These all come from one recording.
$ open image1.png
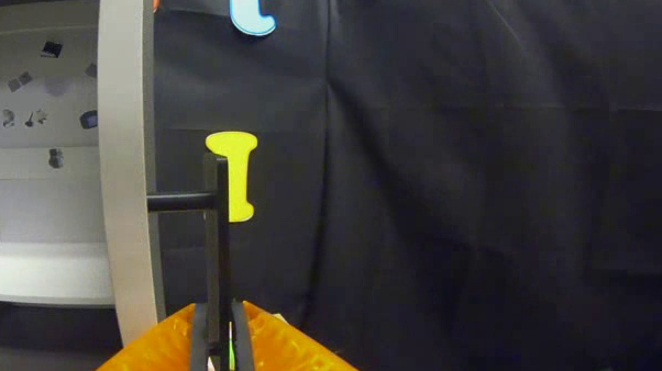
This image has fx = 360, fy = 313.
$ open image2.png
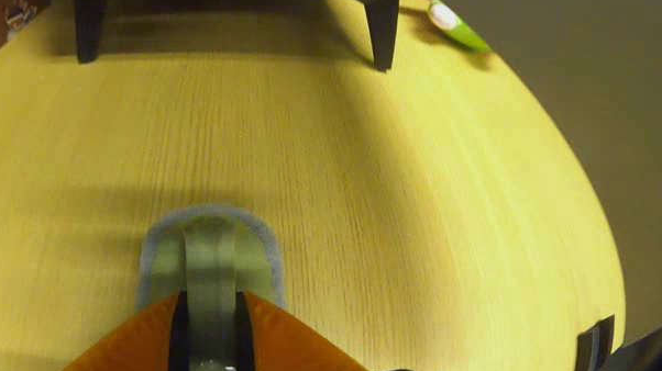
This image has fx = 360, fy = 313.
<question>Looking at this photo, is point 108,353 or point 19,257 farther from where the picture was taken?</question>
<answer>Point 19,257 sits farther back.</answer>
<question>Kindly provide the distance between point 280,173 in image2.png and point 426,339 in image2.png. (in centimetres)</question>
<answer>Around 17.4 cm, point to point.</answer>
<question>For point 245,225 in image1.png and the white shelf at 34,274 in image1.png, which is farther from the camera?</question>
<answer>Point 245,225 in image1.png is the farther one.</answer>
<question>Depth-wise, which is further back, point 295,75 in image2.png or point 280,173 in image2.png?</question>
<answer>The more distant is point 295,75 in image2.png.</answer>
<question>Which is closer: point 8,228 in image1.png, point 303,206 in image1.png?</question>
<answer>Closer: point 8,228 in image1.png</answer>
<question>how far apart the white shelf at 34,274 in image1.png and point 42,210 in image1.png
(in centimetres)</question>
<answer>They're about 24.5 cm apart.</answer>
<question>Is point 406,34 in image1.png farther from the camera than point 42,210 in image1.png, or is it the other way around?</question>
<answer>I'd go with point 406,34 in image1.png.</answer>
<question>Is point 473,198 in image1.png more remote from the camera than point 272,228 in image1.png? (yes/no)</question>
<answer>no</answer>
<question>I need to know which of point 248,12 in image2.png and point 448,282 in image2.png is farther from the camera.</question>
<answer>It's point 248,12 in image2.png.</answer>
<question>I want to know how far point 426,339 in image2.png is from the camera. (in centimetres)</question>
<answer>I'd say 21.9 cm.</answer>
